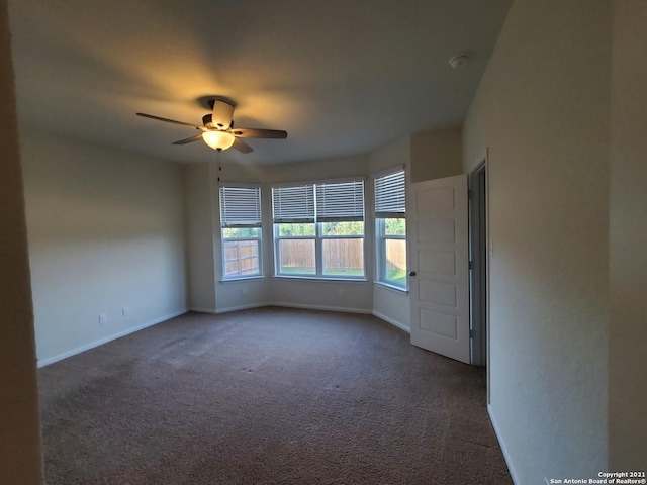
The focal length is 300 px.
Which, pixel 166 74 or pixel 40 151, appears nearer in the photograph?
pixel 166 74

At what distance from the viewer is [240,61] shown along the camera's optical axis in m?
2.09

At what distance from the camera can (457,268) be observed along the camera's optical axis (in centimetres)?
319

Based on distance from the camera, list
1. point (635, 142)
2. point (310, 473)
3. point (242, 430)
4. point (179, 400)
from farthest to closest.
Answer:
point (179, 400)
point (242, 430)
point (310, 473)
point (635, 142)

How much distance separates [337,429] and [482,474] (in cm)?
93

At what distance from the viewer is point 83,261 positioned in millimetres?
3797

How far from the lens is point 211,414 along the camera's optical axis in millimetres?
2412

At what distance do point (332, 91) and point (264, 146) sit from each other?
1.86 metres

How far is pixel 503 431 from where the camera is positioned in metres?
1.95

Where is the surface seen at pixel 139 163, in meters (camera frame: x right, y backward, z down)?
(-2.73, -4.49, -1.17)

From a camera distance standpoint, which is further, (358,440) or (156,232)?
(156,232)

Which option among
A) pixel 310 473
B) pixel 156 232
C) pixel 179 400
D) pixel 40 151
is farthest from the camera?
pixel 156 232

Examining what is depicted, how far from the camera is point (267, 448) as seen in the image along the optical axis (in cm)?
204

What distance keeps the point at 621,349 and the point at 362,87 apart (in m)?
2.42

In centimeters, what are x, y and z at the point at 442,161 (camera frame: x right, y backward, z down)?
(145, -372, -100)

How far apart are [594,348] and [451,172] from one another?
309cm

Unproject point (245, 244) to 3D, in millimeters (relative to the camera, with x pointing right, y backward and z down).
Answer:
(-1421, -5512, 27)

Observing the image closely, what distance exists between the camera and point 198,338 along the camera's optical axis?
405cm

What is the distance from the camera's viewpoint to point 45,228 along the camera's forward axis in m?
3.40

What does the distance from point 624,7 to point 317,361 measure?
3299mm

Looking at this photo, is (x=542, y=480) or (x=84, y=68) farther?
(x=84, y=68)

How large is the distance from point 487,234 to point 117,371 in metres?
3.79

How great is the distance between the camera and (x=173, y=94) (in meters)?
2.54
